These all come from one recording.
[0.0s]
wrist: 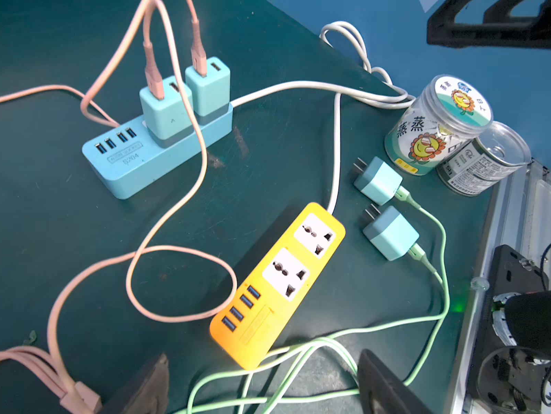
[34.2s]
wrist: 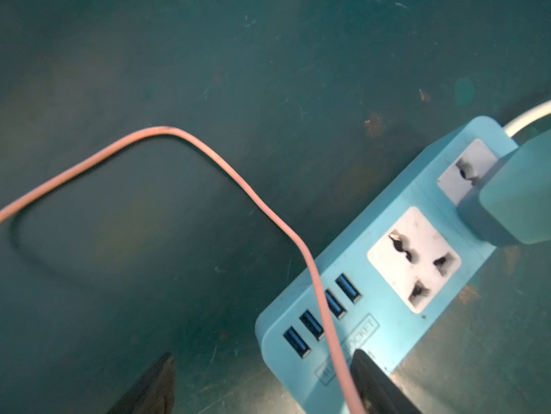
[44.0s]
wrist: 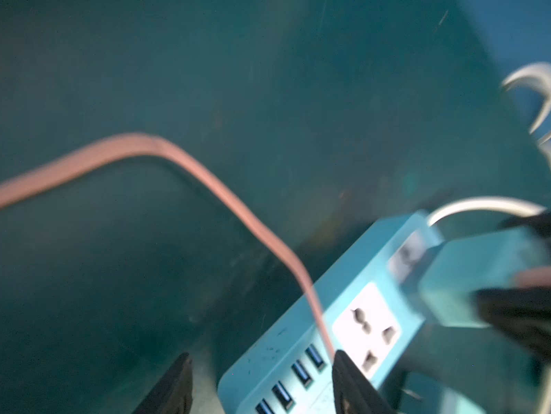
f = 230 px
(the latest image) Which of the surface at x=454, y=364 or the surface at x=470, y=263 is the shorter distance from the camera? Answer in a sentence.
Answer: Of the two, the surface at x=454, y=364 and the surface at x=470, y=263, the one nearest the camera is the surface at x=470, y=263.
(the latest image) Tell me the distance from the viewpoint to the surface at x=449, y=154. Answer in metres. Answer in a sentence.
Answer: The estimated depth of the surface at x=449, y=154 from the camera is 0.222 m.
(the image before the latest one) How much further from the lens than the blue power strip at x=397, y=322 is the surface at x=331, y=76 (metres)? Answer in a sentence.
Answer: The camera's distance to the surface at x=331, y=76 is greater than its distance to the blue power strip at x=397, y=322 by 0.055 m.
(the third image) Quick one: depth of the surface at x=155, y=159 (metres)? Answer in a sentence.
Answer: From where the picture was taken, the surface at x=155, y=159 is about 0.120 m away.
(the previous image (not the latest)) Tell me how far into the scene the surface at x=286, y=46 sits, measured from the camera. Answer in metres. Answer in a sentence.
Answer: The surface at x=286, y=46 is at a depth of 0.153 m.
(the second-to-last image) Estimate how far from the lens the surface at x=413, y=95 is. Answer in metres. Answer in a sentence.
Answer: Along the camera's viewing axis, the surface at x=413, y=95 is 0.157 m out.
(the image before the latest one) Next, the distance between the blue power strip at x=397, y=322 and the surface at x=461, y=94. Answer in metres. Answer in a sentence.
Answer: Between the blue power strip at x=397, y=322 and the surface at x=461, y=94, the distance is 0.146 m.
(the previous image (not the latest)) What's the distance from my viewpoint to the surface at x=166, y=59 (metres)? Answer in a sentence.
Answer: From where the picture was taken, the surface at x=166, y=59 is about 0.142 m away.
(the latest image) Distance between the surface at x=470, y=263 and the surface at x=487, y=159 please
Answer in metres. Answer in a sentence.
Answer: The segment joining the surface at x=470, y=263 and the surface at x=487, y=159 has a length of 0.177 m.
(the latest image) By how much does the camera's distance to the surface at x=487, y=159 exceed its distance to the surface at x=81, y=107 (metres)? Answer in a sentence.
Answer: Behind the surface at x=81, y=107, at a greater camera distance, sits the surface at x=487, y=159, by 0.135 m.
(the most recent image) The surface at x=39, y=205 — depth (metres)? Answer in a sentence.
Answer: In camera coordinates, the surface at x=39, y=205 has a depth of 0.097 m.
